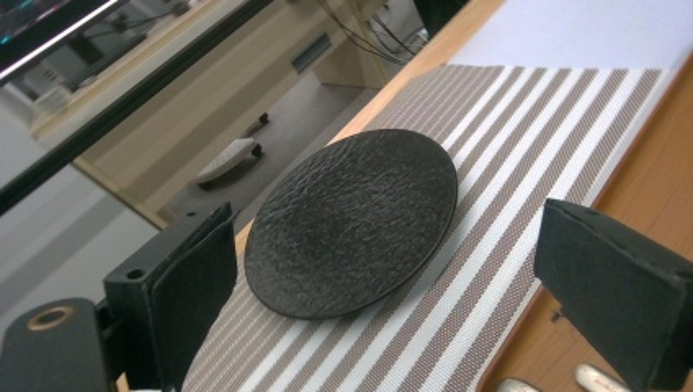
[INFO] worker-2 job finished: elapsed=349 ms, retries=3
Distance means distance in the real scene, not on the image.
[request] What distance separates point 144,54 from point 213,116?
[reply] 29.3 centimetres
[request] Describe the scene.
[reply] A dark, textured plate sits on a striped placemat on a wooden table, with black gripper fingers on either side of the view. The camera is tilted, and an office-like area with a desk and cables is visible in the background.
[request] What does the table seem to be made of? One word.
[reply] Wood
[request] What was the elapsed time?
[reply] 349 ms
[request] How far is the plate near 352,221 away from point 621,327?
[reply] 26.0 centimetres
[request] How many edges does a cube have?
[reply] 12 edges
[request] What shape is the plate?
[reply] The plate is round.
